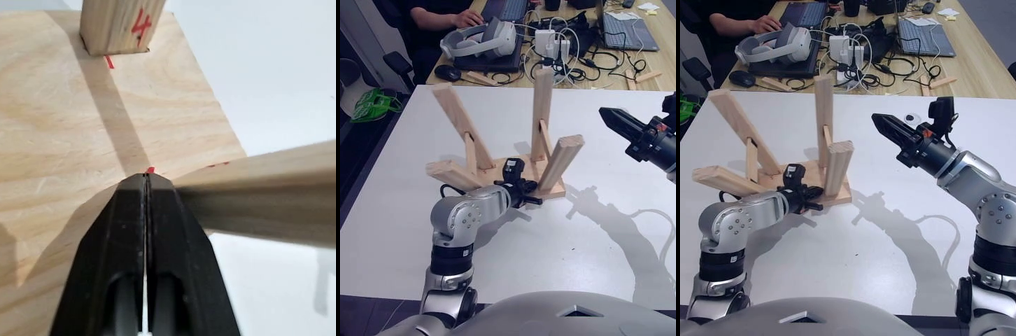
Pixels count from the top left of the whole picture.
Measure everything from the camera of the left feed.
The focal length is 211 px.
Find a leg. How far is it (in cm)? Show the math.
Location: (121, 25)
Edge pixels: (80, 28), (155, 28)
Span in the image = 155 - 80 = 75 px
Actual span ~ 4.7 cm
Distance from the camera = focal length * actual span / span in the image = 211 * 4.7 / 75 = 13.2 cm
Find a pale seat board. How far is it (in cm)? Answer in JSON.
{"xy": [14, 118], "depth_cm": 10.1}
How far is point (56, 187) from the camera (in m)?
0.098
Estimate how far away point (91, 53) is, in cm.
13.5
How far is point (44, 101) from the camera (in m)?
0.109
